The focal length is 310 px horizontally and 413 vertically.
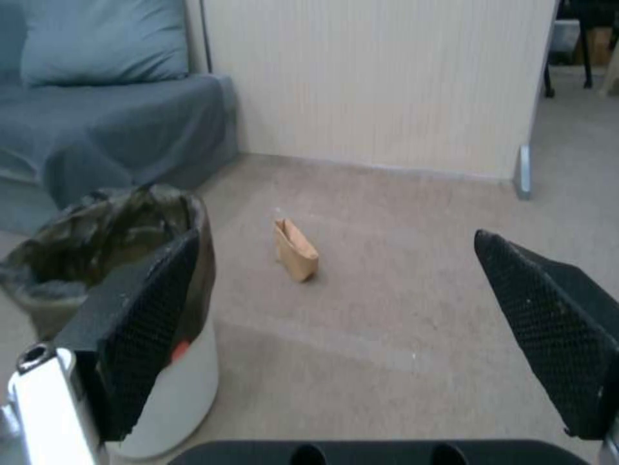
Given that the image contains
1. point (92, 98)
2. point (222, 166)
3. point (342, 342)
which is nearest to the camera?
point (342, 342)

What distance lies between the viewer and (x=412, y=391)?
591mm

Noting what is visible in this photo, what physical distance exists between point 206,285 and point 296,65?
112.9 centimetres

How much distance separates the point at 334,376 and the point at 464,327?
316 millimetres

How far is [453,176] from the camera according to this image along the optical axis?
134.3 centimetres

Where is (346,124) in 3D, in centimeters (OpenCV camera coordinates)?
(16.8, -37.4, 145.0)

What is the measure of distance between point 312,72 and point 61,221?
3.701 feet

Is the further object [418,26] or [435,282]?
[418,26]

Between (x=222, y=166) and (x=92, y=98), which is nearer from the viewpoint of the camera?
(x=92, y=98)

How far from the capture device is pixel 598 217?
1.054m

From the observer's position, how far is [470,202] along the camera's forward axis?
116.5 centimetres

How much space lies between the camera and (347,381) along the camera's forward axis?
0.613m

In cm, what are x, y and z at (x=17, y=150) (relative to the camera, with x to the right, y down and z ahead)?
(-83.8, -17.7, 89.2)

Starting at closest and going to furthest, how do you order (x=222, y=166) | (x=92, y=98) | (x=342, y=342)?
1. (x=342, y=342)
2. (x=92, y=98)
3. (x=222, y=166)

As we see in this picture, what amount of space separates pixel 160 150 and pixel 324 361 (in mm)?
837

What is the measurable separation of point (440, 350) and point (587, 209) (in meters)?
0.873

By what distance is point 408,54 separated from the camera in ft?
4.109

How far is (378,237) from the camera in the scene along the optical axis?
3.315ft

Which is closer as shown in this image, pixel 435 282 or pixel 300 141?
pixel 435 282

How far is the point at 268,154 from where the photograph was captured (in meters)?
1.628

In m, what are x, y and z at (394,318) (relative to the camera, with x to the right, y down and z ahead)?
(0.198, 0.150, 0.735)

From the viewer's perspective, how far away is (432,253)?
3.052ft

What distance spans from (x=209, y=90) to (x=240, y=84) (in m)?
0.218
